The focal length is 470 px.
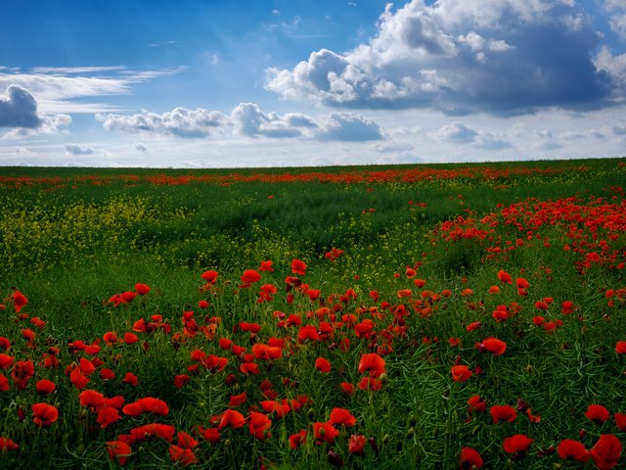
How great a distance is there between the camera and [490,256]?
670 cm

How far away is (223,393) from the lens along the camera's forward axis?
2688mm

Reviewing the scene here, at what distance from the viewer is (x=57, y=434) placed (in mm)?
2426

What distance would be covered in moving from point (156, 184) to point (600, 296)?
19467 millimetres

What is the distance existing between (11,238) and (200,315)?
24.7ft

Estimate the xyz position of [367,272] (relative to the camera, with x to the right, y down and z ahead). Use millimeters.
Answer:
(841, 583, 7344)

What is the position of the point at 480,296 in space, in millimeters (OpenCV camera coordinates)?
(1375, 501, 3885)

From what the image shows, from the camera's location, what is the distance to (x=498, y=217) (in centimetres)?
919

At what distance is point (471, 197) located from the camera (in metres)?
12.7

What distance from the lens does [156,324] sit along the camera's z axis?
9.74 ft

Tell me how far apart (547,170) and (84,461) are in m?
21.5

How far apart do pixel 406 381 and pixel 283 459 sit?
39.2 inches

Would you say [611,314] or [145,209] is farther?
[145,209]

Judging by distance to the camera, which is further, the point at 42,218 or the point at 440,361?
the point at 42,218

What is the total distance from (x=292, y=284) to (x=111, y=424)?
156 cm

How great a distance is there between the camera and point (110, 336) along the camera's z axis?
9.14 feet

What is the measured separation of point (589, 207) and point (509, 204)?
2118 mm

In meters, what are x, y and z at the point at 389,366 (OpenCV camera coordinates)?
(0.46, 0.79, 2.86)

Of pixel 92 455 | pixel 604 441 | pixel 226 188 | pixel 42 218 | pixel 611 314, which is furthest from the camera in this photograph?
pixel 226 188

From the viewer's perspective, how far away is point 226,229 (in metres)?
10.8

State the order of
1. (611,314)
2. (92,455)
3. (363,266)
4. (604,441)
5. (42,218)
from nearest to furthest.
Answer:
1. (604,441)
2. (92,455)
3. (611,314)
4. (363,266)
5. (42,218)

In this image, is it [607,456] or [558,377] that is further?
[558,377]

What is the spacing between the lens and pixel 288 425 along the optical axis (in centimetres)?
255
